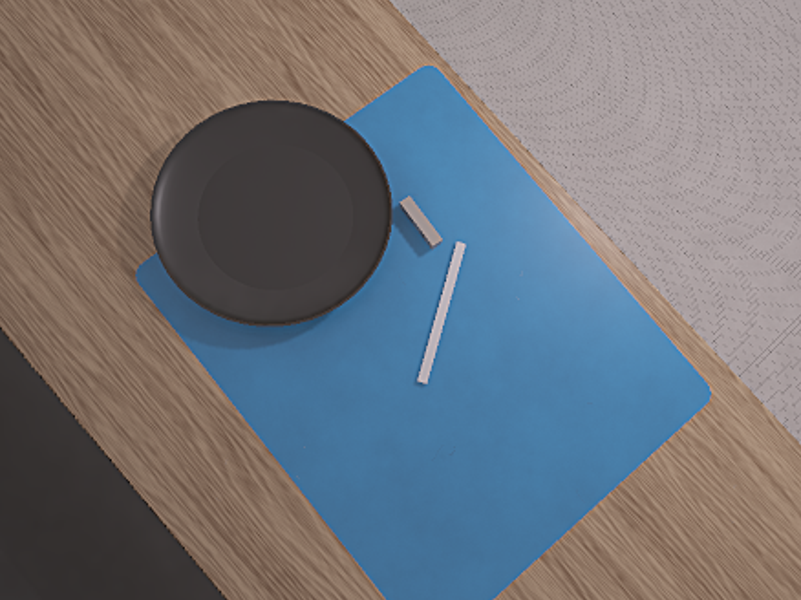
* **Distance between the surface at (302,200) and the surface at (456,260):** 17.8 cm
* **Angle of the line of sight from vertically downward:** 12 deg
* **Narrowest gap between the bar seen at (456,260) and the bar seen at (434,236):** 1.6 cm
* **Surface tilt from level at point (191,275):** 26 deg
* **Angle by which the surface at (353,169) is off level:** 22 deg
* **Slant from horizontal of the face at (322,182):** 0 deg
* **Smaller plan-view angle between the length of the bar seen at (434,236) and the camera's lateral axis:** 54 deg
